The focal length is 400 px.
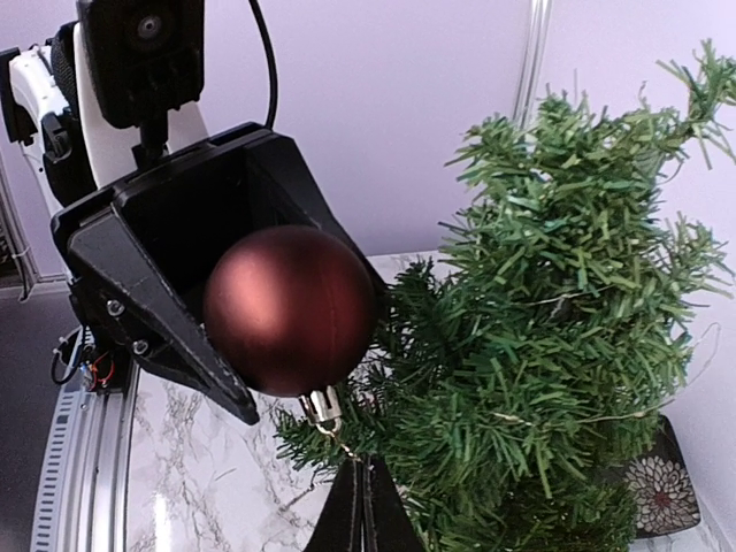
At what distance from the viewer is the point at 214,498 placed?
37.3cm

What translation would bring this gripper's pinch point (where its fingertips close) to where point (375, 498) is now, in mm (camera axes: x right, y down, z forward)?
(2, -6, -21)

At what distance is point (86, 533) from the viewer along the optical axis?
0.303 meters

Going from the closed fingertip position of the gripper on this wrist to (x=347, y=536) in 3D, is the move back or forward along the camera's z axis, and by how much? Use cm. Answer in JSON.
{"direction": "back", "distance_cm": 3.3}

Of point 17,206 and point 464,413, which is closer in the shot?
point 464,413

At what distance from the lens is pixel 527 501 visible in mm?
138

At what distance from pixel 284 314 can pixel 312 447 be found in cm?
15.8

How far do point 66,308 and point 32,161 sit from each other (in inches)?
13.09

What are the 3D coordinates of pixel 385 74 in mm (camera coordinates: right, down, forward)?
(49, -351, 640)

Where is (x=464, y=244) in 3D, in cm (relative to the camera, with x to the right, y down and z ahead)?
(5.3, -1.4, 19.4)

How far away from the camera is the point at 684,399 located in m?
0.422

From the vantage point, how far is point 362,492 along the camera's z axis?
0.077 m

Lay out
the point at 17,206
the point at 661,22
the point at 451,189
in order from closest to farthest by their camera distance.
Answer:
the point at 661,22 → the point at 17,206 → the point at 451,189

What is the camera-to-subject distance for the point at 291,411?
0.488 m

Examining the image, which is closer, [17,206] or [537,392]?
[537,392]

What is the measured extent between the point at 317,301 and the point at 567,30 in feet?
2.565

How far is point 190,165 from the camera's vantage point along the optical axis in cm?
13.2

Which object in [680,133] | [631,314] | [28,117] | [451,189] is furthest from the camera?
[451,189]

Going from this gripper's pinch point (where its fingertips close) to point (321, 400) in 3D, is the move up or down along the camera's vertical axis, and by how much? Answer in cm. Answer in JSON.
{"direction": "up", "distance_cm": 1.8}

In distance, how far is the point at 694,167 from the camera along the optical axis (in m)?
0.395

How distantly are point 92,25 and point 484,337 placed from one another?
0.560 ft

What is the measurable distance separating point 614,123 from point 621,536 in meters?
0.251

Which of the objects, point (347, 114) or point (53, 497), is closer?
point (53, 497)

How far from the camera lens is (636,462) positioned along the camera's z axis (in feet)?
1.341

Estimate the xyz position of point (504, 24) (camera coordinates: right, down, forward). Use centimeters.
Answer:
(28.6, -48.6, 63.7)

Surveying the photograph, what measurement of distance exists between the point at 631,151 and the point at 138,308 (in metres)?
0.163

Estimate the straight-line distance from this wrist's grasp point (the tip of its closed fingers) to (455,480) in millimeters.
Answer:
32
